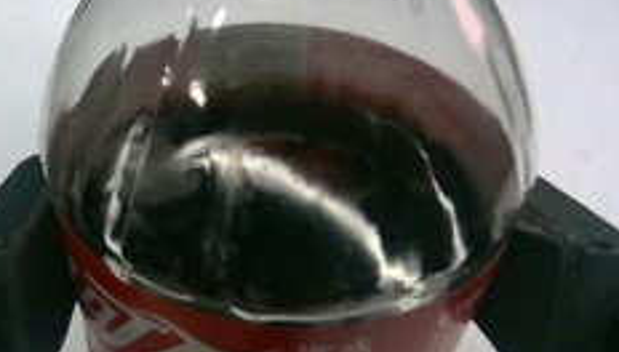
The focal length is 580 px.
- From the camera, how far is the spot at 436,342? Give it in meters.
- The spot at 436,342 sits about 0.078 meters away.
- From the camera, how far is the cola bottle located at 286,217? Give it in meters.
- The cola bottle located at 286,217 sits about 0.068 meters away.
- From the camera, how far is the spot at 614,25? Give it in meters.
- The spot at 614,25 sits about 0.373 meters away.
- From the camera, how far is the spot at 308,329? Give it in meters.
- The spot at 308,329 sits about 0.065 meters away.
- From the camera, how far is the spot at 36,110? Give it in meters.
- The spot at 36,110 sits about 0.262 meters away.
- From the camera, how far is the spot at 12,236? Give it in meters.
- The spot at 12,236 sits about 0.069 meters away.
